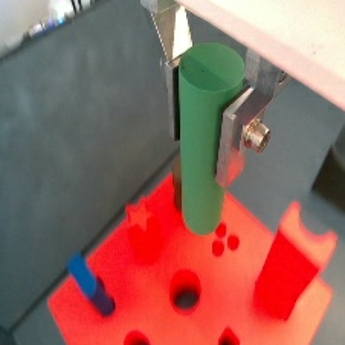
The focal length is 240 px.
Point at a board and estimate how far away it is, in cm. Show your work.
Position in the image: (167, 329)
Edge pixels: (63, 283), (324, 283)
Span in the image = 324 - 63 = 261 px
True span ≈ 30.2 cm
Depth = focal length * true span / span in the image = 240 * 30.2 / 261 = 27.8 cm
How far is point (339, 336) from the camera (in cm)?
28.9
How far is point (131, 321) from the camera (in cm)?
25.8
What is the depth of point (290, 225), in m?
0.190
